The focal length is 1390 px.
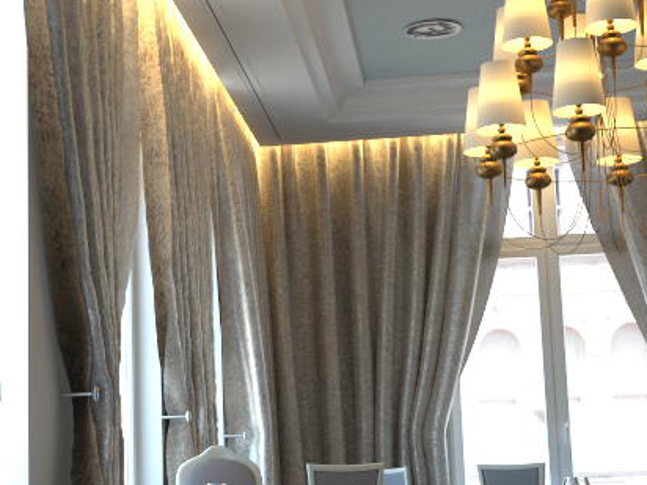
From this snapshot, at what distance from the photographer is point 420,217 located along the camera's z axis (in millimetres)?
12508

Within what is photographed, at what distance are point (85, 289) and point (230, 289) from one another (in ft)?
15.2

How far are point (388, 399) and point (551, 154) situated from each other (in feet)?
15.2

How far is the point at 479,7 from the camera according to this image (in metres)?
10.1

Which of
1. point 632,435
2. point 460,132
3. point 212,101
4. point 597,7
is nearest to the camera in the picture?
point 597,7

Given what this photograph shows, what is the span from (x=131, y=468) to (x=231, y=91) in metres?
3.47

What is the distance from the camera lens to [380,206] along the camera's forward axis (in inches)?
503

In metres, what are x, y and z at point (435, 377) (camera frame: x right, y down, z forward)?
(0.97, 1.17, 12.19)

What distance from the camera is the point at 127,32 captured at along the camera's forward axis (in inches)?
319

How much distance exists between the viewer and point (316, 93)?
11.1 meters

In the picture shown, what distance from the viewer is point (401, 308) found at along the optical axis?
12522 mm

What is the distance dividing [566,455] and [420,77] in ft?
11.8

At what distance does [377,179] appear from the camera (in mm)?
12822

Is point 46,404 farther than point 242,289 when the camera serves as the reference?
No

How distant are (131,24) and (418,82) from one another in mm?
4053

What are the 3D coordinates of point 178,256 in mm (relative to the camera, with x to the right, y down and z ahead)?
(-926, 90, 8826)

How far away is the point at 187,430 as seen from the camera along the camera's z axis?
8.91 meters

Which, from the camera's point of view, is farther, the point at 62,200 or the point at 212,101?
the point at 212,101

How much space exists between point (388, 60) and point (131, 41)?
3553mm

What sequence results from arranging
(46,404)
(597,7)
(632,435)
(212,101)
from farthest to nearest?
(632,435) > (212,101) > (597,7) > (46,404)

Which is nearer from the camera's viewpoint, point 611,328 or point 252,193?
point 252,193

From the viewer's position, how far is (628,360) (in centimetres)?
1892

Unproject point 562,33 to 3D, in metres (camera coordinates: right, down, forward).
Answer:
(1.32, -1.16, 7.89)
